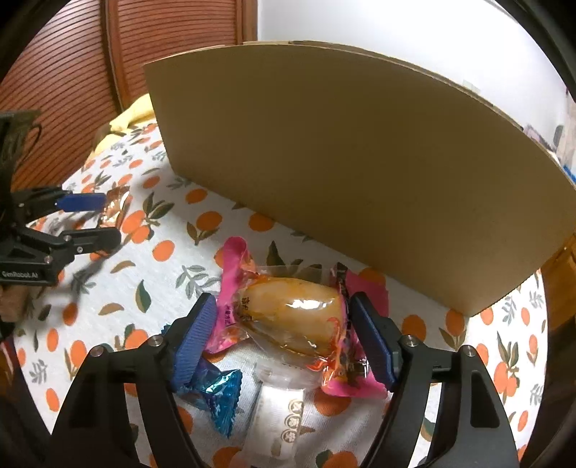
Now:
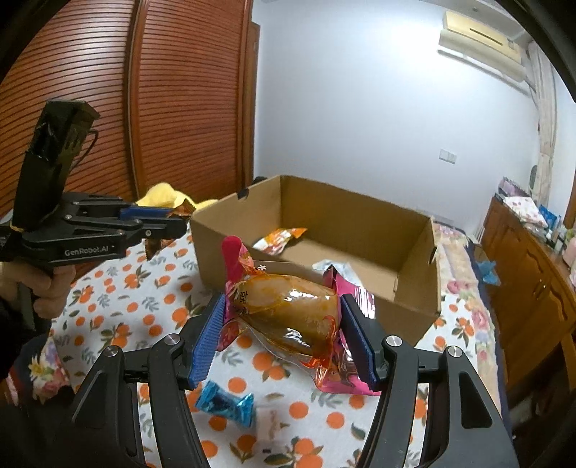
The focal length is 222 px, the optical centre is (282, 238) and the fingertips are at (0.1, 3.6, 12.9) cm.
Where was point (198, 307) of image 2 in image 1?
[162, 206]
